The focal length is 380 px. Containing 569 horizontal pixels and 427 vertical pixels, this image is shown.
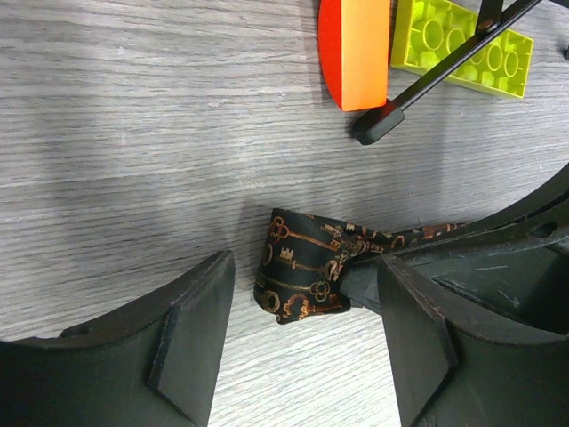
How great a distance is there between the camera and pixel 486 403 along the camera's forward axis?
5.8cm

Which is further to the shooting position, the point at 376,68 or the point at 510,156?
the point at 510,156

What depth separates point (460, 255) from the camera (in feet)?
0.451

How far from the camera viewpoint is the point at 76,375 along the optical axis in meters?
0.052

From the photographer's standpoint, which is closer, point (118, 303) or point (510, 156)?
point (118, 303)

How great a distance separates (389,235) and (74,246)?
13.0cm

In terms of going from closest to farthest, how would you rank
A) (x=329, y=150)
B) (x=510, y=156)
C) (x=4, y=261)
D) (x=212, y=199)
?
(x=4, y=261) < (x=212, y=199) < (x=329, y=150) < (x=510, y=156)

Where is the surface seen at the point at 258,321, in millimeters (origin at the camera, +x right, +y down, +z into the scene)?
(-11, 47, 167)

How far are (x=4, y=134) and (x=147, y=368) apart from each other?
0.084 m

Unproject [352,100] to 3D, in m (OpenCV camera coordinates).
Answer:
(0.027, -0.045, 0.152)

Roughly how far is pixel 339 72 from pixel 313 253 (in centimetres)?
7.1

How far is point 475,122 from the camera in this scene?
0.212 m

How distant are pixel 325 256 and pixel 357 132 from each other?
0.055m

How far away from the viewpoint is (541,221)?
0.418ft

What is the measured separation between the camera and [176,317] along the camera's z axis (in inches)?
3.45

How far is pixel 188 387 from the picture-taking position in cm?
9.6

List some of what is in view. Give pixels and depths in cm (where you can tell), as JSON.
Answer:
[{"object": "small coil", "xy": [302, 276], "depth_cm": 15.2}, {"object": "red-orange block", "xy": [356, 49], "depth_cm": 14.6}, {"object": "lime brick", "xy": [455, 41]}]

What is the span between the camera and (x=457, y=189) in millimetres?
216
